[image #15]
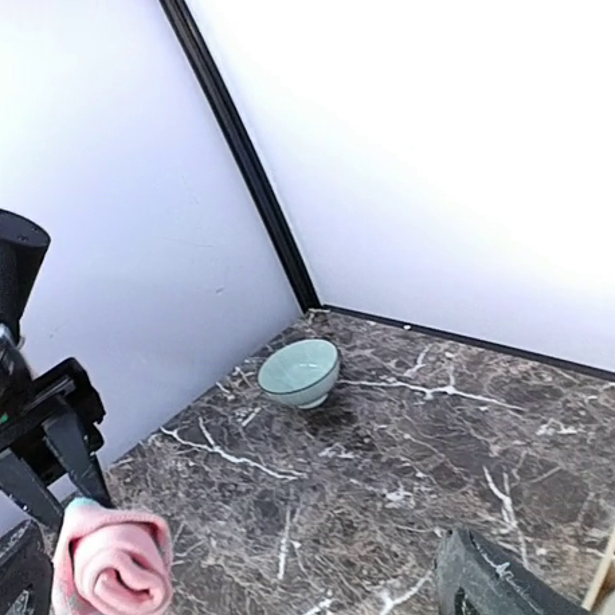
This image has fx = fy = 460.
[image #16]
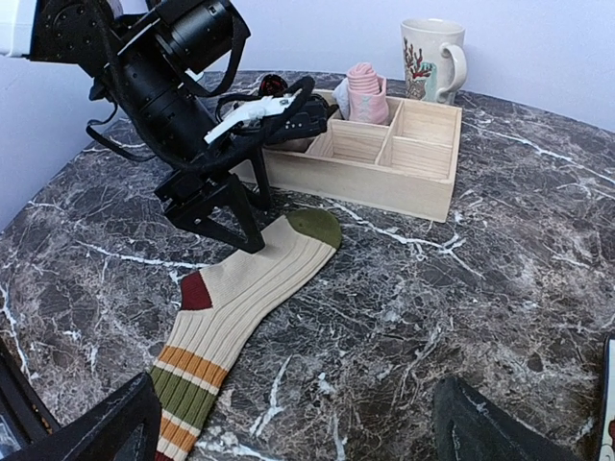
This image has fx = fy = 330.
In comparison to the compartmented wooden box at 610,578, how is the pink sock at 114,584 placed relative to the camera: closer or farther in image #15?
closer
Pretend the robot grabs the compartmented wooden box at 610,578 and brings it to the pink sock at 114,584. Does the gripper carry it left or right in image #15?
left
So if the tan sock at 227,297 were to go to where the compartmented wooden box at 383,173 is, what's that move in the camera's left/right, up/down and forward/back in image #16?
right 14.5 centimeters; up 11.5 centimeters; forward 1.9 centimeters
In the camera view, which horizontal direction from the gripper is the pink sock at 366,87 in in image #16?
right
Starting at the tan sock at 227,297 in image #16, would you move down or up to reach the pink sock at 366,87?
up
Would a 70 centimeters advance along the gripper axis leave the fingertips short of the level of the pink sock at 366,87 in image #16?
no
